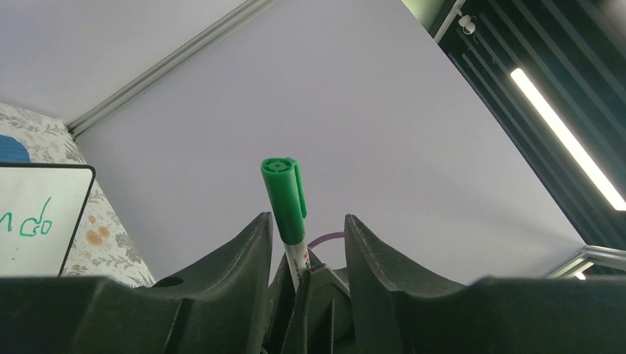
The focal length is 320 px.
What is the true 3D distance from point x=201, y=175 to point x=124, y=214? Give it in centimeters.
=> 23.2cm.
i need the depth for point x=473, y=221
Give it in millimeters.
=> 797mm.
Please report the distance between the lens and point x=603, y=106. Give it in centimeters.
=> 206.2cm.
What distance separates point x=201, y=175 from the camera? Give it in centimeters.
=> 86.3cm.
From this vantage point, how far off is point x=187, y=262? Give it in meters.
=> 0.841m.
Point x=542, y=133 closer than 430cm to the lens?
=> Yes.
